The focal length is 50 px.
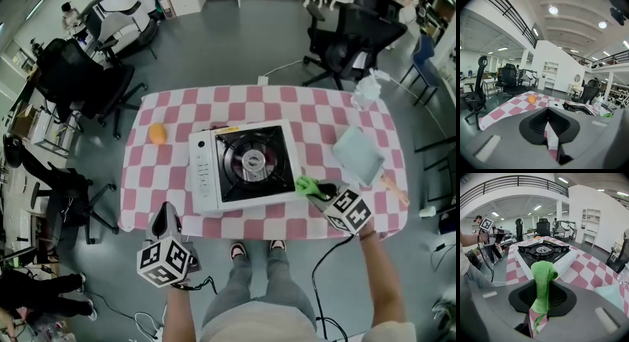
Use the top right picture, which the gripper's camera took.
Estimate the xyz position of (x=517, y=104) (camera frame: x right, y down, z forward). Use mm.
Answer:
(-206, 152, 349)

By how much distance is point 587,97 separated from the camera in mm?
992

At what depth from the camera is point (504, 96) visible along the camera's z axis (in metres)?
1.343

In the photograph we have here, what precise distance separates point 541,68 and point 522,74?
1486mm

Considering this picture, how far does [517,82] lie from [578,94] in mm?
3887

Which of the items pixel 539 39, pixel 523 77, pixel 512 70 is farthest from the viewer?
pixel 539 39

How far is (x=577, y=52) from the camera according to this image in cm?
571.1

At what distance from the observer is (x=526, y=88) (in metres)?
2.372

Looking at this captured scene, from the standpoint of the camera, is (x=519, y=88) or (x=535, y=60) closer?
(x=519, y=88)

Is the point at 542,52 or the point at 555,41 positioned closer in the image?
the point at 542,52

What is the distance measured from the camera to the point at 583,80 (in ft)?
13.740

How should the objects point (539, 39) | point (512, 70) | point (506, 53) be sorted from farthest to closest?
point (539, 39) > point (506, 53) > point (512, 70)

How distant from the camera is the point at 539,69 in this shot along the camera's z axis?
340.8 cm

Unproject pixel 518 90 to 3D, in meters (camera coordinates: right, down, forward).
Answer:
(-0.735, 0.156, 1.333)

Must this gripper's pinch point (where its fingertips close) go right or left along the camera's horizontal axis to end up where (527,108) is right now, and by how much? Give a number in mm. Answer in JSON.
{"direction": "left", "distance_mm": 138}

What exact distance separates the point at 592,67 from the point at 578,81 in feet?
10.743

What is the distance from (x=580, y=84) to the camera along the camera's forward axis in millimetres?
3010

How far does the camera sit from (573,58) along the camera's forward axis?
9.299ft

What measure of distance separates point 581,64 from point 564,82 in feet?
10.561

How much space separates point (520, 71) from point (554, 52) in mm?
2528

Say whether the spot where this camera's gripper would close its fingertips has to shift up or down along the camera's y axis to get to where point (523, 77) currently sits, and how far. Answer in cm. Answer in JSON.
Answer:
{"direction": "up", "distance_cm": 38.0}

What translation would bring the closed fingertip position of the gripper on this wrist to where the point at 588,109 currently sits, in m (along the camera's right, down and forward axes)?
(0.311, 0.144, 0.164)

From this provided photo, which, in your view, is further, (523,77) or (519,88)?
(523,77)

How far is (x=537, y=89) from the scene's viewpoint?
3077mm

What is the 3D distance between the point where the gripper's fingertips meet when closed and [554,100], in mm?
470

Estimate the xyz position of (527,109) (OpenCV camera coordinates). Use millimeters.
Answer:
(-120, 175, 327)

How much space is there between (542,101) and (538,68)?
3223 millimetres
